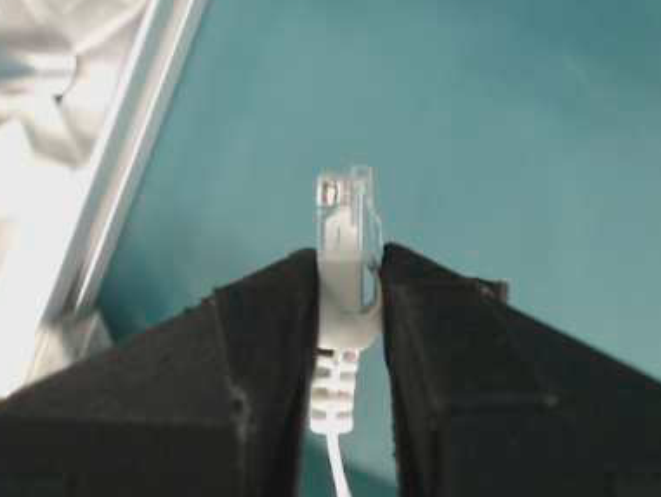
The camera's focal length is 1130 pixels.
Q1. How distant is the surface at (632, 4) from the surface at (493, 251)?
A1. 0.054 m

Q2. What distance separates the surface at (634, 339) from the camera?
A2. 0.221 m

Q3. Tell me the distance from the camera to the surface at (632, 4).
A3. 0.212 m

Q4. how far past the surface at (524, 419) is the surface at (653, 14), depth-wise
A4. 0.126 m

Q5. The surface at (493, 251) nearer to the lens than the surface at (505, 407)? Return a boolean.
A5. False

Q6. how far is it the surface at (634, 339) to the surface at (505, 407)
A6. 0.140 m

Q7. What's the distance from my viewpoint to the surface at (503, 258)?
A7. 0.224 m

